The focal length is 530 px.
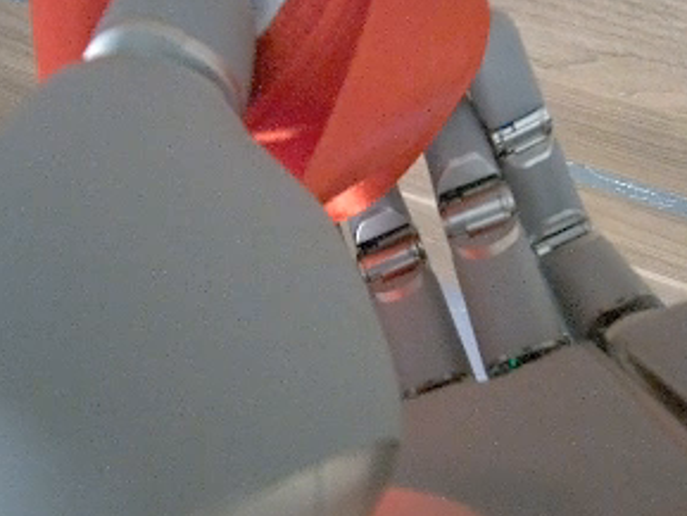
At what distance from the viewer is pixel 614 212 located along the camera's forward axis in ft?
1.193

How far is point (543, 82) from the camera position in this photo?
0.280m

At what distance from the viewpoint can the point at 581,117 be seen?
29.5cm

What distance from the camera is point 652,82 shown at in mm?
258

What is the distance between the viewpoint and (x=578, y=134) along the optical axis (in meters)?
0.306

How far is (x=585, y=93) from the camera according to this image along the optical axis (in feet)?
0.913

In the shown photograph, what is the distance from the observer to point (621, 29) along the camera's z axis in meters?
0.238
